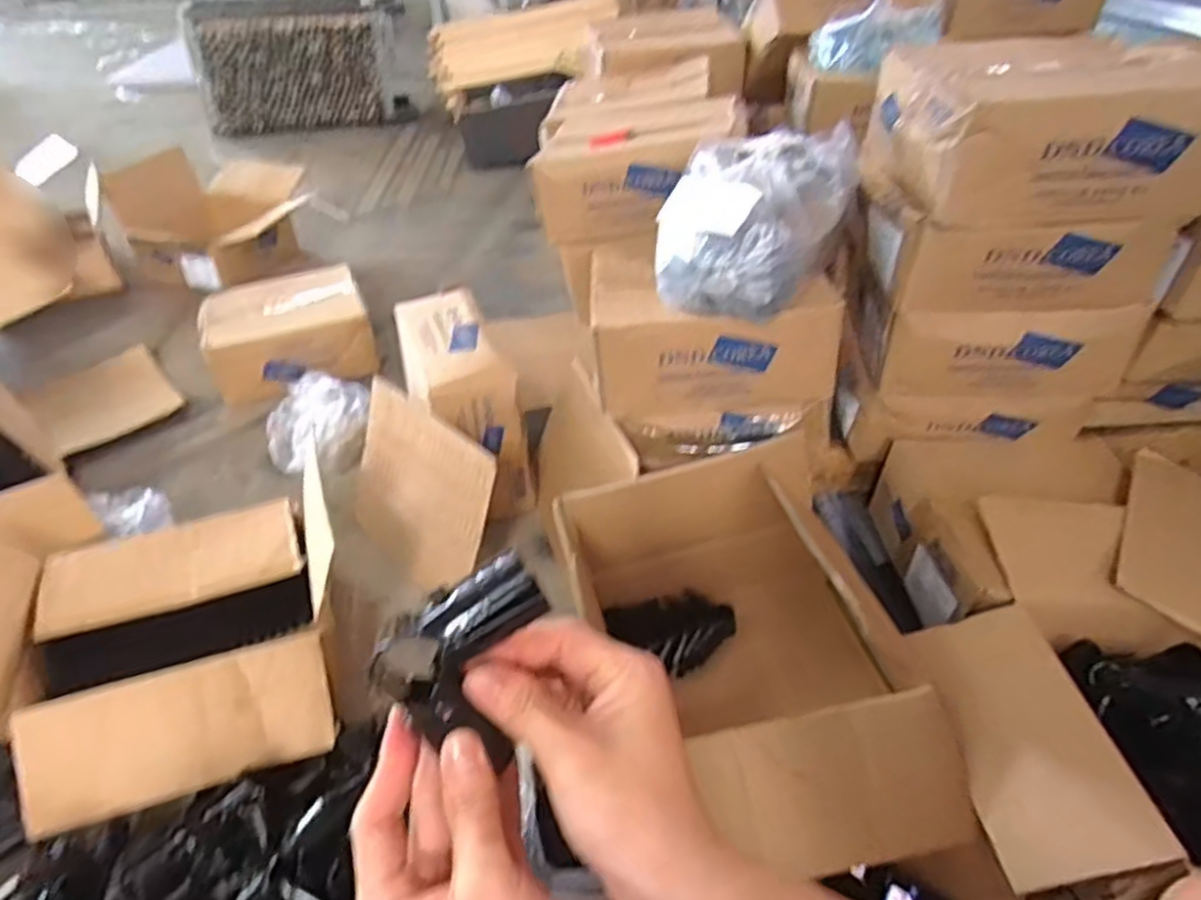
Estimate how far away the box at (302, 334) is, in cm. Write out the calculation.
Endpoints: (202, 353), (369, 316)
Actual span ≈ 37.5 cm
Span in the image = √((369 - 202)² + (353 - 316)²) = 171 px
Focal length ≈ 710 px
Depth = focal length × actual span / span in the image = 710 × 37.5 / 171 = 155.7 cm
